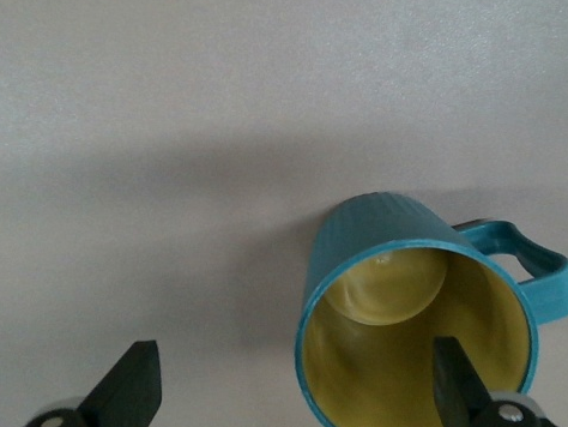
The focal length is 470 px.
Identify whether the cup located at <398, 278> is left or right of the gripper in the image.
right
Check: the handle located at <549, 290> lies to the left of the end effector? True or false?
false
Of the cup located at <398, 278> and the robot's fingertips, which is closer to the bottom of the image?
the robot's fingertips
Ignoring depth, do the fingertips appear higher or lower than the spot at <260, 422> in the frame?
higher
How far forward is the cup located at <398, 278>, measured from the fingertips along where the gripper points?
about 81 mm
